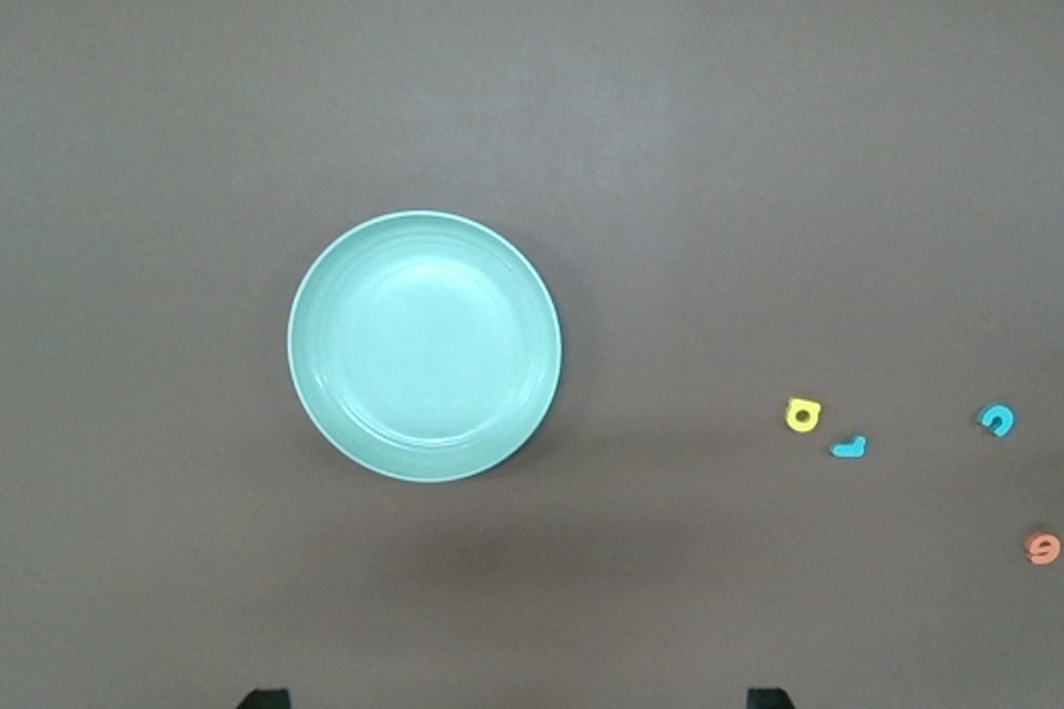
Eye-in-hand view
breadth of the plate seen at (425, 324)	7.8 inches
